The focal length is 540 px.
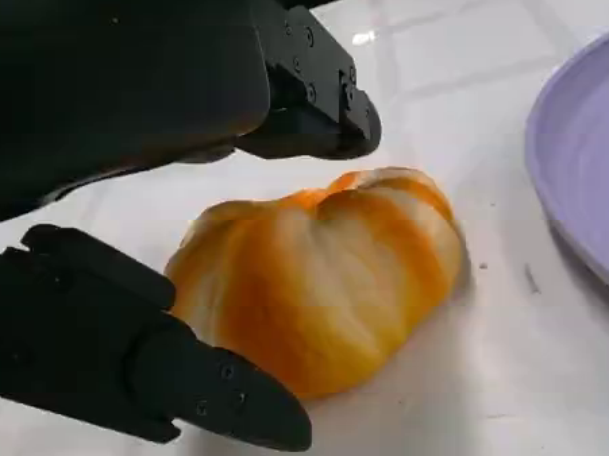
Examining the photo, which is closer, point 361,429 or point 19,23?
point 19,23

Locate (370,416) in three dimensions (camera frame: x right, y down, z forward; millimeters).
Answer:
(20, 57, 158)

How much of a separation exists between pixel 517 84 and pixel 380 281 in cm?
16.5

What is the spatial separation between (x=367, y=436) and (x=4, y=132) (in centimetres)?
13.1

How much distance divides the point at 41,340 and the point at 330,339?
0.08 meters

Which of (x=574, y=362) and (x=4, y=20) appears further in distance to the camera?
(x=574, y=362)

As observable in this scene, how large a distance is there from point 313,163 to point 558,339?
0.15 meters

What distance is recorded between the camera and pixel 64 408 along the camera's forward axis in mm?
82

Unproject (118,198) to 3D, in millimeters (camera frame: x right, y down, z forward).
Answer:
(-108, -17, 306)

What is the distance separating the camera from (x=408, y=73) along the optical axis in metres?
0.31

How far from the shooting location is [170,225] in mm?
268

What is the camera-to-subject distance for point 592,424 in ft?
0.46

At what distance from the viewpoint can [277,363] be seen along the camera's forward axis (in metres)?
0.15

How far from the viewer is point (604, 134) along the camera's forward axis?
0.20 meters

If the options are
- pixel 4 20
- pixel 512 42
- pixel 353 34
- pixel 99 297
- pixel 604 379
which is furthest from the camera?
pixel 353 34

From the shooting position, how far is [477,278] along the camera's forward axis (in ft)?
0.61

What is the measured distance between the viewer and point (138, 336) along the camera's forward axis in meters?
0.09

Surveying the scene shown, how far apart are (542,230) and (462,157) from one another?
0.06 meters

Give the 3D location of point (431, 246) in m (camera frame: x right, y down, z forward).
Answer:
(0.038, 0.006, 0.162)

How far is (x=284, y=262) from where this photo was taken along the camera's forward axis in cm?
14.2

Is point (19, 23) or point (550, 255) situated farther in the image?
point (550, 255)

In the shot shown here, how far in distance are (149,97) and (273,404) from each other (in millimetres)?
71

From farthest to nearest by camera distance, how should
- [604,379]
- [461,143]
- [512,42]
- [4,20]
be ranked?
[512,42] > [461,143] > [604,379] > [4,20]
